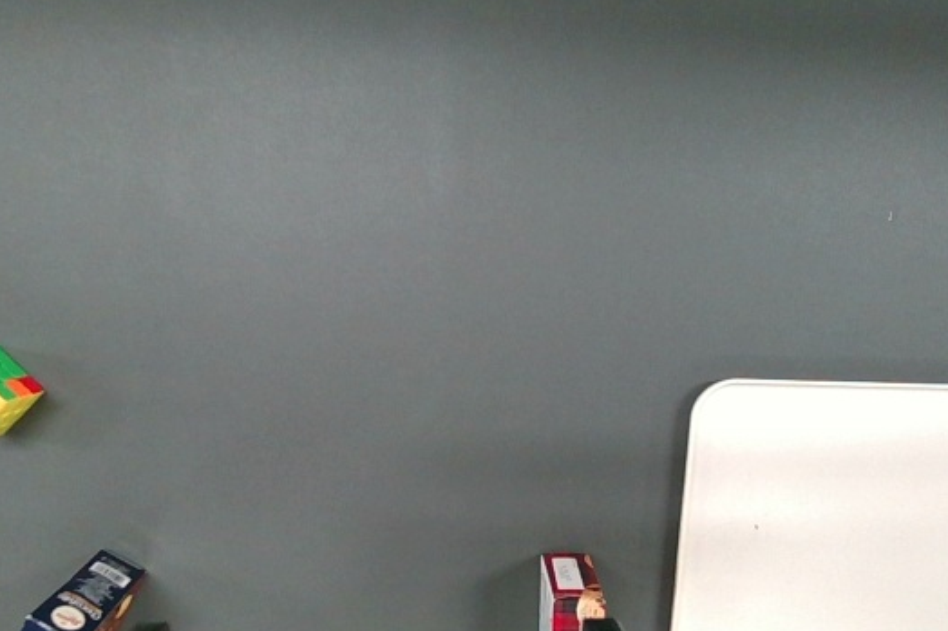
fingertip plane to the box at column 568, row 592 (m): 0.347
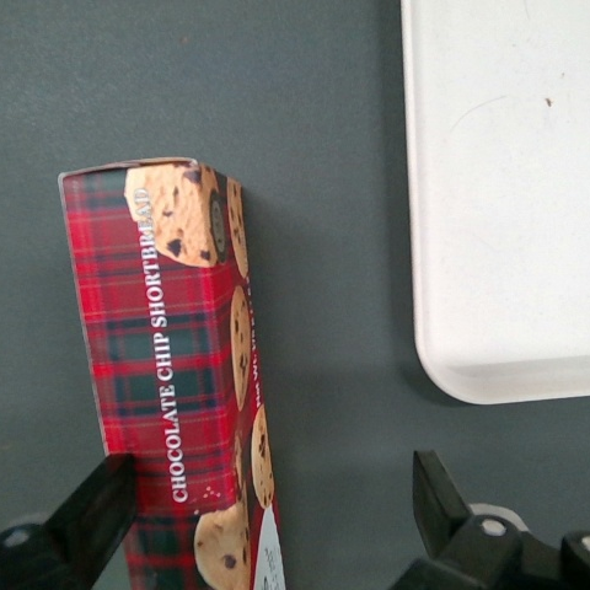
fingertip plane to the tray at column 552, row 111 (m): 0.075
